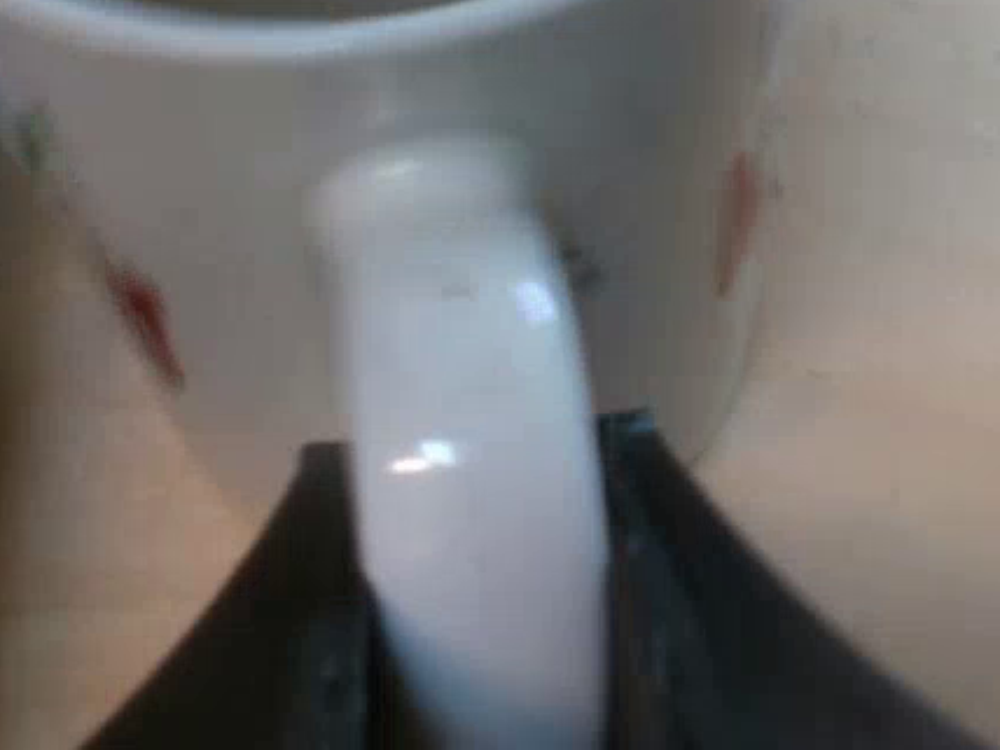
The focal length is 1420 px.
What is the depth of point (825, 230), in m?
0.204
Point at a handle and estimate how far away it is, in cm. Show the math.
Pixel: (459, 353)
Edges: (353, 464), (592, 432)
Span in pixels = √((592 − 353)² + (464 − 432)²) = 241 px
Physical span ≈ 1.6 cm
Depth = focal length × physical span ÷ span in pixels = 1420 × 1.6 ÷ 241 = 9.4 cm
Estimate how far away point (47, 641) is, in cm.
17.5
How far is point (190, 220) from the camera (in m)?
0.120
